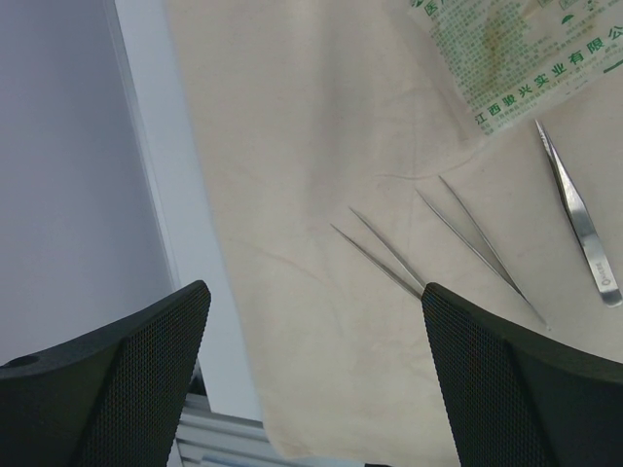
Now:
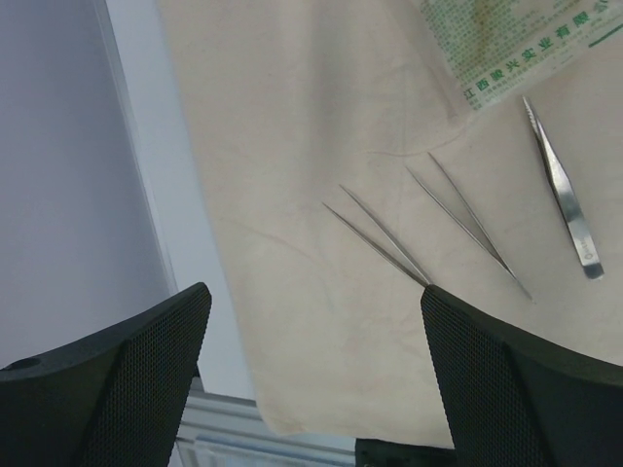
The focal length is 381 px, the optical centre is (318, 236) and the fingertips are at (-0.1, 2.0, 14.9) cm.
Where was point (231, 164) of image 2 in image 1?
[240, 185]
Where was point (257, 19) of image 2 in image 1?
[268, 44]
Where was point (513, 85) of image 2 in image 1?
[525, 110]
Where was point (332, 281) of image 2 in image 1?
[341, 304]
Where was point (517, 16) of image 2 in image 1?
[529, 41]
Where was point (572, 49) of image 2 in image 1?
[587, 74]
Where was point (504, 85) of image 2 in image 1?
[516, 110]
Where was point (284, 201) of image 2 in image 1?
[293, 223]
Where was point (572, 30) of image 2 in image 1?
[586, 56]
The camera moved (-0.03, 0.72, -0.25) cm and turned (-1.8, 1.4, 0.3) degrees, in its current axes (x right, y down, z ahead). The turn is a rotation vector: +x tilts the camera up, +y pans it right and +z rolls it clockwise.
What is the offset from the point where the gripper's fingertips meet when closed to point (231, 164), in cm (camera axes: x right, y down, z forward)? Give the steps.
Same point in image 1: (240, 185)
Lens distortion: small
Corrected for the turn = (240, 185) rotated by (1.8, -1.4, -0.3) degrees = (230, 173)
Parallax in y = 173 - 164 = 9 px, too small to triangulate
Depth by eye ~ 27.6 cm
Right of the camera = (x - centre x) * depth / focal length = (231 - 318) * 27.6 / 381 = -6.3 cm
Down from the camera = (y - centre y) * depth / focal length = (164 - 236) * 27.6 / 381 = -5.2 cm
Offset = (right, down, depth) - fingertips = (-6.3, -5.2, 27.6) - (-0.1, 2.0, 14.9) = (-6.2, -7.2, 12.7) cm
Between the fingers? no
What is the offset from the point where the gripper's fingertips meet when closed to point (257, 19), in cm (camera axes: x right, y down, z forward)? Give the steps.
Same point in image 1: (268, 44)
Lens distortion: small
Corrected for the turn = (268, 44) rotated by (1.8, -1.4, -0.3) degrees = (257, 28)
Parallax in y = 28 - 19 = 9 px, too small to triangulate
Depth by eye ~ 23.0 cm
Right of the camera = (x - centre x) * depth / focal length = (257 - 318) * 23.0 / 381 = -3.7 cm
Down from the camera = (y - centre y) * depth / focal length = (19 - 236) * 23.0 / 381 = -13.1 cm
Offset = (right, down, depth) - fingertips = (-3.7, -13.1, 23.0) - (-0.1, 2.0, 14.9) = (-3.6, -15.1, 8.1) cm
Between the fingers? no
